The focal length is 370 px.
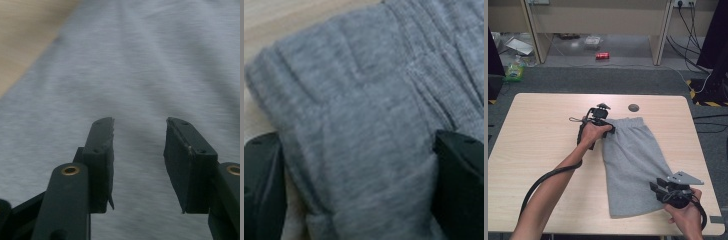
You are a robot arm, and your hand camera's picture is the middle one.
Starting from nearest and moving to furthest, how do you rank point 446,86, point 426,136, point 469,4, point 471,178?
point 471,178, point 426,136, point 446,86, point 469,4

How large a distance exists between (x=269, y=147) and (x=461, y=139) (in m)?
0.05

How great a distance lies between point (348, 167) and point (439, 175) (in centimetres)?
2.4

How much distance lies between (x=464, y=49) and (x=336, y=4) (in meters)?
0.05

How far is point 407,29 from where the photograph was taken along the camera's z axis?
0.14 m

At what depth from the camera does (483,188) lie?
0.253ft

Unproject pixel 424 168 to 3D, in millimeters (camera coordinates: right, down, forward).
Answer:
(16, 13, 97)

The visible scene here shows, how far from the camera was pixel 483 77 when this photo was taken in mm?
135

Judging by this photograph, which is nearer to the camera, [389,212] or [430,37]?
[389,212]

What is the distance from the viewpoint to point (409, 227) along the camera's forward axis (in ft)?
0.31

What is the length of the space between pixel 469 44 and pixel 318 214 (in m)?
0.09

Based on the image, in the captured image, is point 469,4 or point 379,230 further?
point 469,4

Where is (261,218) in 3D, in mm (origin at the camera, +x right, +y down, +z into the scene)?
(-21, 20, 72)

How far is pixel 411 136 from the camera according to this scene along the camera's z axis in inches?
3.91

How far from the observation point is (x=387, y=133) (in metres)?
0.10

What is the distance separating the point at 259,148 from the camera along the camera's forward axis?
8.9cm

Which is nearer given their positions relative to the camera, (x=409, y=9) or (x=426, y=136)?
(x=426, y=136)

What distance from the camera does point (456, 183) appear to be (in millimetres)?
89

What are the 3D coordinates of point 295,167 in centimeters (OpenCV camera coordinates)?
(-1.8, 1.2, 9.4)

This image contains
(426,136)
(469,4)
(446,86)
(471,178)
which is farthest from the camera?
(469,4)

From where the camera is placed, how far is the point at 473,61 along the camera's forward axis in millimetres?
137
